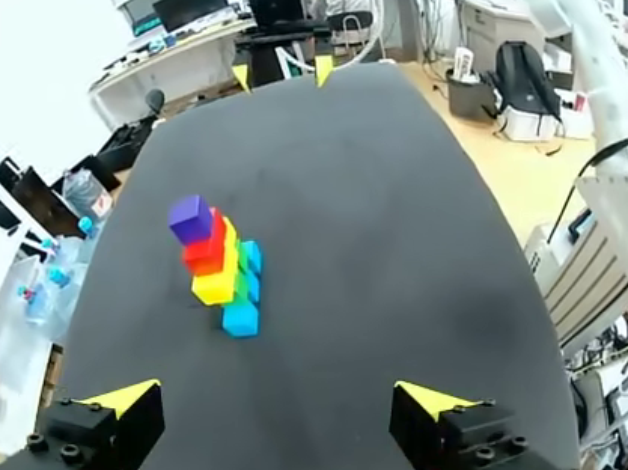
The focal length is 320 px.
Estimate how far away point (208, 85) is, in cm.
289.0
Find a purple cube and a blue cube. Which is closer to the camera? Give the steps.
Purple cube: pixel (192, 222), depth ≈ 26.6 cm
Blue cube: pixel (241, 317), depth ≈ 33.5 cm
Comparison: 26.6 < 33.5
Closer: purple cube
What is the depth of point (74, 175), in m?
1.803
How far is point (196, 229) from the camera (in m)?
0.274
